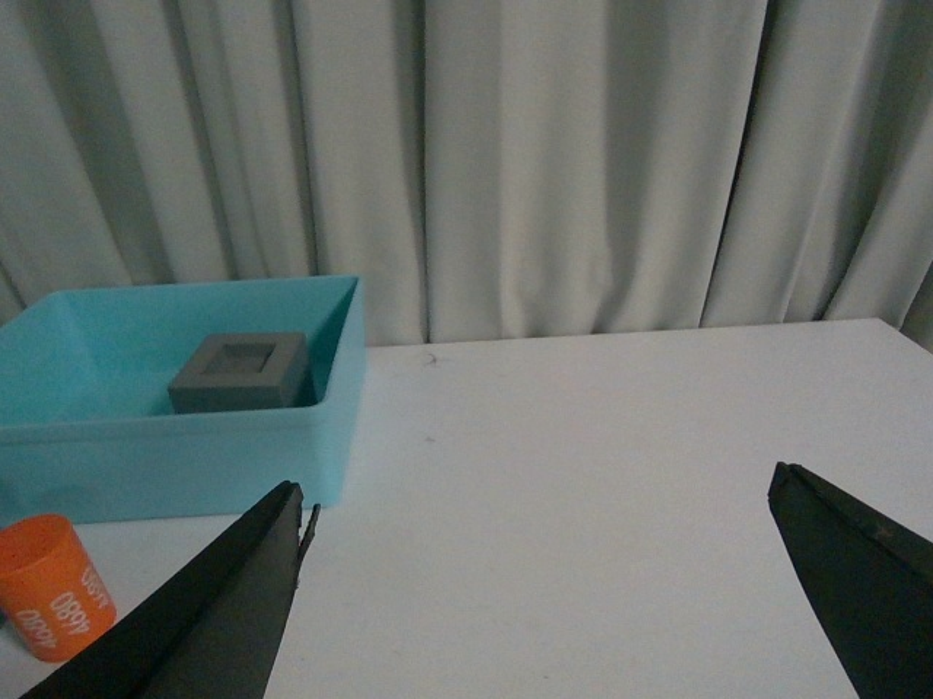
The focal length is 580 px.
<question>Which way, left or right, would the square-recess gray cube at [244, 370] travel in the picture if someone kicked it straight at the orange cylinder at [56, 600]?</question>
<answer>Left</answer>
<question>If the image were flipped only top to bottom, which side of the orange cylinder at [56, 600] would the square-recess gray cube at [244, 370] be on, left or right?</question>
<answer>Right</answer>
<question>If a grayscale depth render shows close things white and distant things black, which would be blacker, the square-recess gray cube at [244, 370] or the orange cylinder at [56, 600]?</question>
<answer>The square-recess gray cube</answer>
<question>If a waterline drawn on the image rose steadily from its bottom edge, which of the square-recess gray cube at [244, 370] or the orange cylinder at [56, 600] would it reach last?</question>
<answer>The square-recess gray cube</answer>
